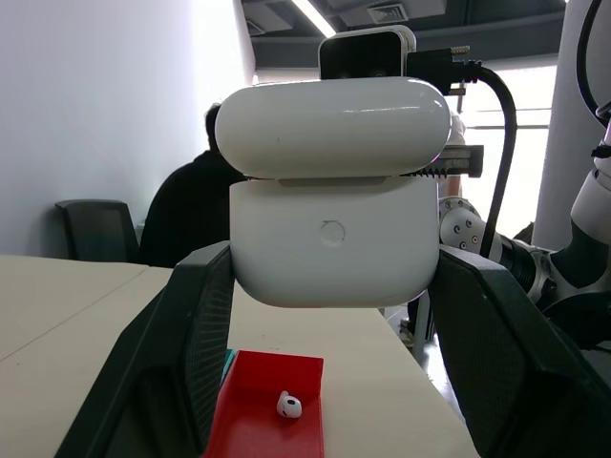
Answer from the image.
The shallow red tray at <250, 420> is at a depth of 29.5 cm.
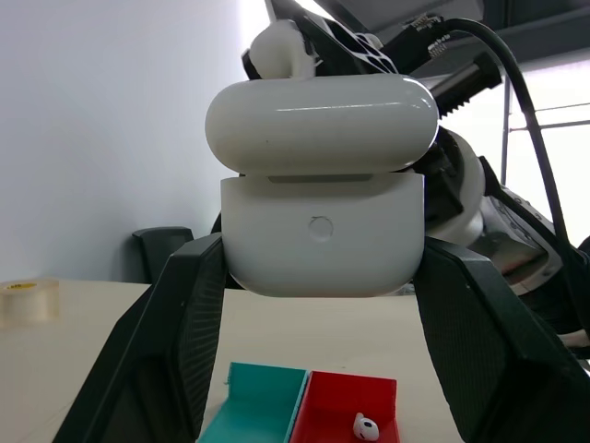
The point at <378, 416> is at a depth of 32.7 cm.
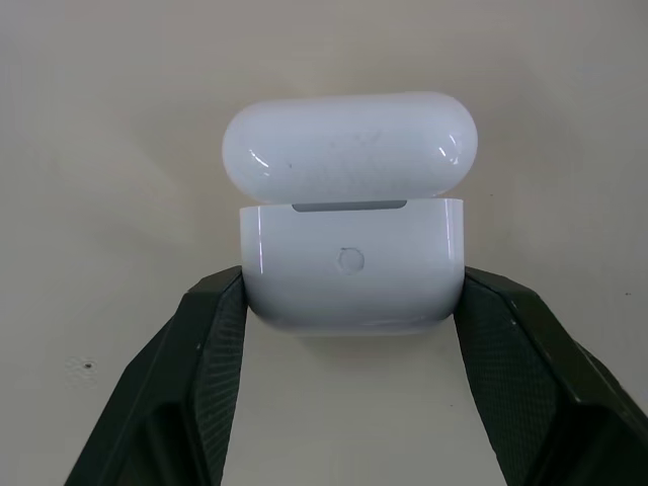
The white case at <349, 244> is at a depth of 8.3 cm.
